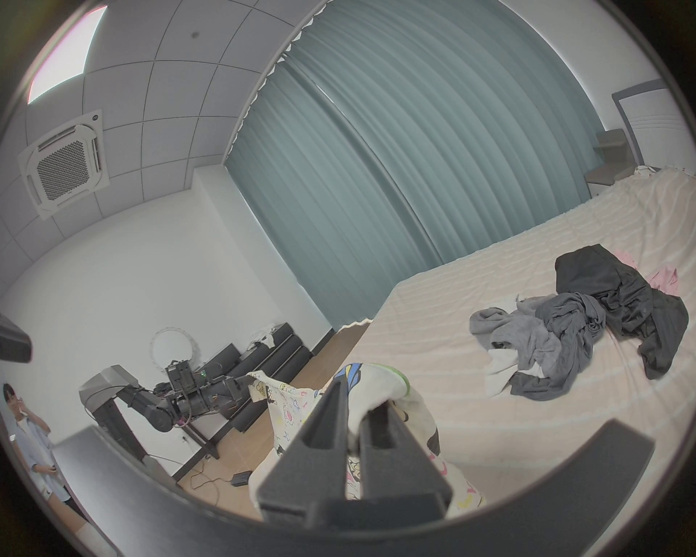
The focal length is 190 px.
* **point (414, 156) depth value (feet):** 4
* **point (241, 265) depth value (feet):** 7
* **point (239, 345) depth value (feet):** 6
* **point (301, 345) depth value (feet):** 7
* **point (252, 269) depth value (feet):** 7
* **point (241, 265) distance from point (414, 156) (feet):** 7
